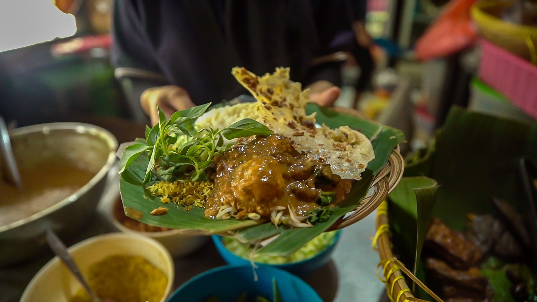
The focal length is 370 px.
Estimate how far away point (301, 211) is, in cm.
34.1
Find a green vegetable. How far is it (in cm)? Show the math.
Location: (185, 145)
Edges: (120, 163), (265, 125)
Span in pixels = sqrt((265 - 120)**2 + (163 - 125)**2) = 150 px
Physical span ~ 14.9 cm
Distance = focal length * physical span / span in pixels = 370 * 14.9 / 150 = 36.8 cm
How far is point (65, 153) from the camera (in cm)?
62.3
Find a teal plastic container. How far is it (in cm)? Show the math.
Location: (244, 283)
Edges: (174, 292), (309, 286)
Span in pixels = sqrt((309 - 174)**2 + (292 - 286)**2) = 135 px
Physical span ~ 15.1 cm
Distance = focal length * physical span / span in pixels = 370 * 15.1 / 135 = 41.4 cm
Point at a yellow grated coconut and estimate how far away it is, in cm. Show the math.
Location: (182, 192)
Edges: (147, 188), (210, 192)
Span in pixels = sqrt((210 - 147)**2 + (192 - 188)**2) = 63 px
Physical span ~ 6.2 cm
Distance = focal length * physical span / span in pixels = 370 * 6.2 / 63 = 36.4 cm
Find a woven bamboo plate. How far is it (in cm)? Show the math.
Location: (377, 185)
Edges: (362, 219), (370, 118)
Span in pixels = sqrt((370 - 362)**2 + (219 - 118)**2) = 101 px
Physical span ~ 9.7 cm
Distance = focal length * physical span / span in pixels = 370 * 9.7 / 101 = 35.5 cm
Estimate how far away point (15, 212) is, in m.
0.53
